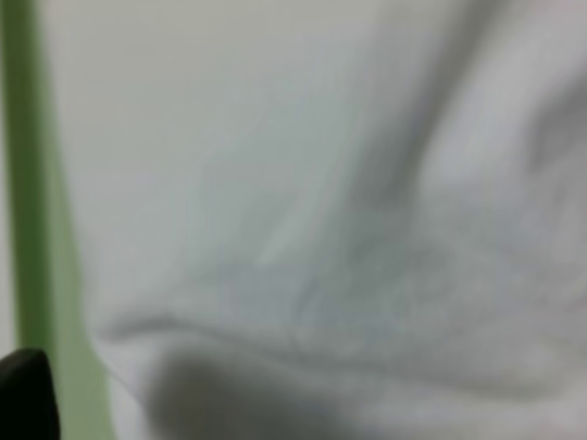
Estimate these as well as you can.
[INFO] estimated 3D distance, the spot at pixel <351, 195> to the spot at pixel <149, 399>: 9.1 centimetres
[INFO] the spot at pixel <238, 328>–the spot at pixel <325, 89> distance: 7.5 centimetres
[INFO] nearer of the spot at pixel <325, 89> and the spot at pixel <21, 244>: the spot at pixel <325, 89>
